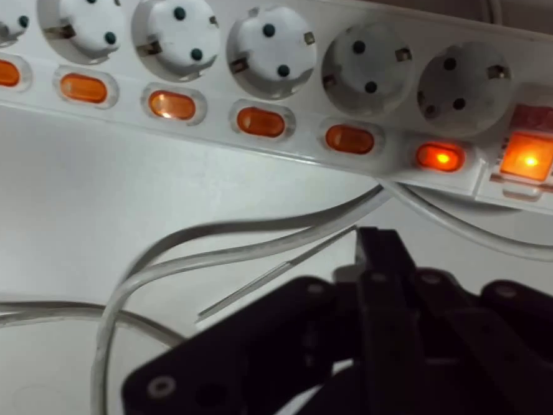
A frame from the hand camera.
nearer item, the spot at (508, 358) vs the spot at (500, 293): spot at (508, 358)
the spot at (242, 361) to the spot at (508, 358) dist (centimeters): 5.2
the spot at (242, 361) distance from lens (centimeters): 9.4
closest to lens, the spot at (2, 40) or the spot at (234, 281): spot at (2, 40)
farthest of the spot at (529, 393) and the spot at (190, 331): spot at (190, 331)
